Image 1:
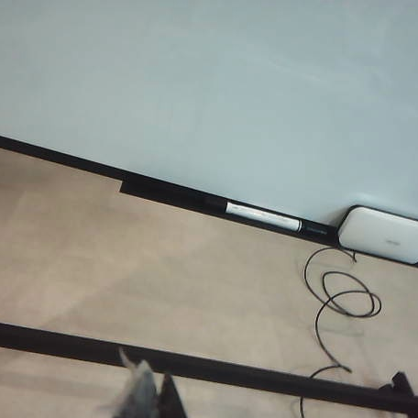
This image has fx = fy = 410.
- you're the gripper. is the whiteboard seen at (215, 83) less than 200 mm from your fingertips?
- Nope.
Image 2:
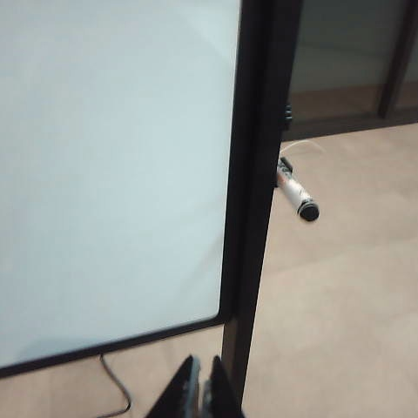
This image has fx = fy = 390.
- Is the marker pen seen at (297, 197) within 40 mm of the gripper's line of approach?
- Nope.
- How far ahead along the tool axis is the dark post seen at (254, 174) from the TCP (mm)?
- 221 mm.
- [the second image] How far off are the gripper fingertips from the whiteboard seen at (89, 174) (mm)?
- 218 mm.
